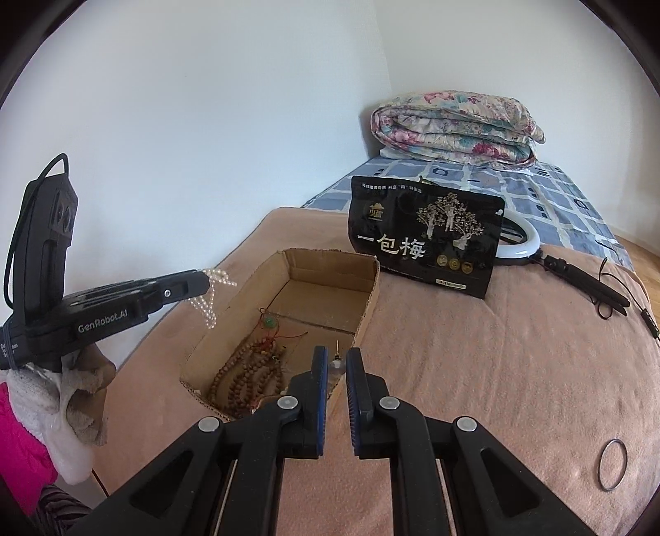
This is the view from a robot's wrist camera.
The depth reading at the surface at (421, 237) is 34.9 cm.
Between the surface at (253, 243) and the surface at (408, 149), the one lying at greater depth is the surface at (408, 149).
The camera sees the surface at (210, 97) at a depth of 37.9 cm.
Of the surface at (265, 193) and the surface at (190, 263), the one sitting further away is the surface at (265, 193).
